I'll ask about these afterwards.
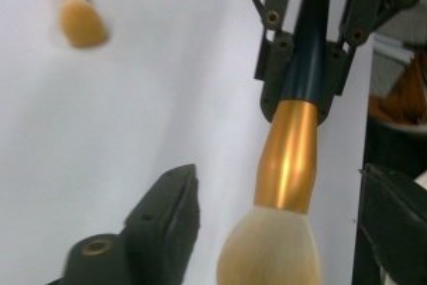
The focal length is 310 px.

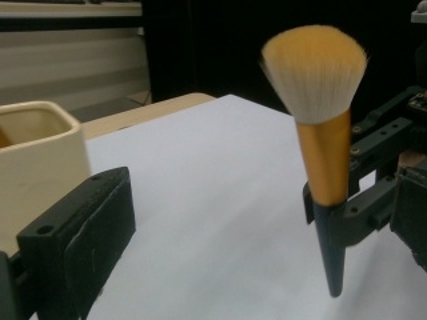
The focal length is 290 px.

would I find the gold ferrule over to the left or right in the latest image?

right

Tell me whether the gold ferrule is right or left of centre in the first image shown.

right

